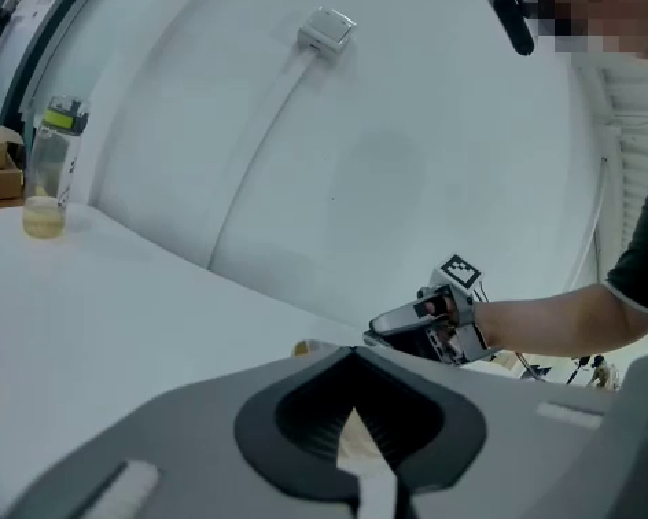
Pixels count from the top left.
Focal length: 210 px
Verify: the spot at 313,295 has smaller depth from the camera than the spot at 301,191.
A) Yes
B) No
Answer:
B) No
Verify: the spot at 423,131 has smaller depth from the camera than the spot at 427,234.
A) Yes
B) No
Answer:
A) Yes
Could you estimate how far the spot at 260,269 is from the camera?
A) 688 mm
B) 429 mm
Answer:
B) 429 mm
